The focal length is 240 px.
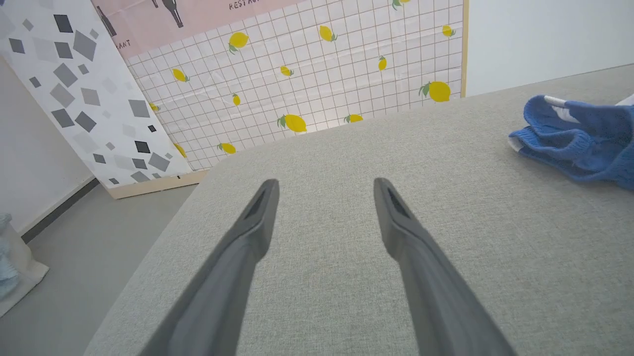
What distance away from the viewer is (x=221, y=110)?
1011 mm

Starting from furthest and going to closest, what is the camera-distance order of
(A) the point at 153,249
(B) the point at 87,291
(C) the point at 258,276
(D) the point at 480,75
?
(D) the point at 480,75 > (B) the point at 87,291 > (A) the point at 153,249 > (C) the point at 258,276

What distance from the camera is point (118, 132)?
1082mm

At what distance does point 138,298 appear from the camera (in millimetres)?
277

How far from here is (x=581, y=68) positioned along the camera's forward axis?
3.345ft

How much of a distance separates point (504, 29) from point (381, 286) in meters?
1.249

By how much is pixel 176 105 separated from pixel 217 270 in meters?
1.132

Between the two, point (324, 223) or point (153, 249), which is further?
point (153, 249)

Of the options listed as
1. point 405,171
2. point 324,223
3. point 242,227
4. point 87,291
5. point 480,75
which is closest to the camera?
point 242,227

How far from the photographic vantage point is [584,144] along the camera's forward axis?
0.664 feet

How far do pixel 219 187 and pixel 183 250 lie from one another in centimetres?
13.6

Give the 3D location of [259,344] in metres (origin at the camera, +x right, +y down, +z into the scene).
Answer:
(-0.047, 0.148, 0.197)

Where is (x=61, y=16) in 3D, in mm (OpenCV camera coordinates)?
(-928, -556, 818)

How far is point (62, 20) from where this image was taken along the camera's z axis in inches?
32.51

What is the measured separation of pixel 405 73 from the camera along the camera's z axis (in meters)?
0.903

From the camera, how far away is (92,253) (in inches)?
38.92

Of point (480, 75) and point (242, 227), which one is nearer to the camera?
point (242, 227)

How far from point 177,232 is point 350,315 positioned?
0.284 meters

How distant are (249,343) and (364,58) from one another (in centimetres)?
90.9

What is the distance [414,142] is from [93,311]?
107.1cm

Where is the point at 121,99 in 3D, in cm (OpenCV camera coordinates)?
(-82.0, -29.0, 99.4)

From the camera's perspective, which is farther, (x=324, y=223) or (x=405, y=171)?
(x=405, y=171)

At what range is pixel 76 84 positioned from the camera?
960 mm
